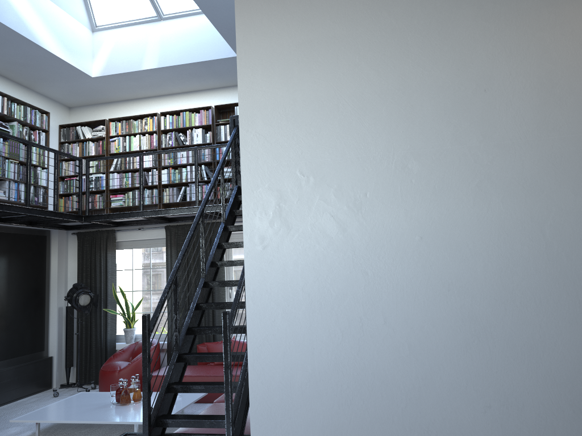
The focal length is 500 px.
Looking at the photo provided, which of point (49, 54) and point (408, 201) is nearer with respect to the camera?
point (408, 201)

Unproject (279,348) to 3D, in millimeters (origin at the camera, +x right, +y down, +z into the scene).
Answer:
(-62, 797, 2666)

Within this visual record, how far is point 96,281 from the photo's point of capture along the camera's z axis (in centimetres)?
796

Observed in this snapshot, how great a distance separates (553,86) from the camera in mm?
2533

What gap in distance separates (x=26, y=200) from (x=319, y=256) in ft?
15.9

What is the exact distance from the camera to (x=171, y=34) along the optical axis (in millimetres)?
7137

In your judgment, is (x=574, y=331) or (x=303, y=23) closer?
(x=574, y=331)

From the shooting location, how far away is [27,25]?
609 cm

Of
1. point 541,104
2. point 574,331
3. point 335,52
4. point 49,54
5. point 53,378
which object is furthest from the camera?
point 53,378

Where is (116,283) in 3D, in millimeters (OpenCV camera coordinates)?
(-2744, 1343, 7932)

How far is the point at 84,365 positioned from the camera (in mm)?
7776

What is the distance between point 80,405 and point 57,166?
3067 mm

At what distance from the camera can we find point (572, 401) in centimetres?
234

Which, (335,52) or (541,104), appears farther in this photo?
(335,52)

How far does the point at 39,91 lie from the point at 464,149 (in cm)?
717

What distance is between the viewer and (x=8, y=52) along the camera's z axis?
6417 mm

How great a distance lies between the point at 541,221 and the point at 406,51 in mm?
1116

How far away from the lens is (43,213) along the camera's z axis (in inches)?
252

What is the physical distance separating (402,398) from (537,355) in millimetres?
675

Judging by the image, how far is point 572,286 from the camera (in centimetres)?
240

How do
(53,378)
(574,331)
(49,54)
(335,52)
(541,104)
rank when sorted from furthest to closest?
1. (53,378)
2. (49,54)
3. (335,52)
4. (541,104)
5. (574,331)

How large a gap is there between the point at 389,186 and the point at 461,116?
52 centimetres

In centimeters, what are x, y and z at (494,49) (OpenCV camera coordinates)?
(106, -77, 262)
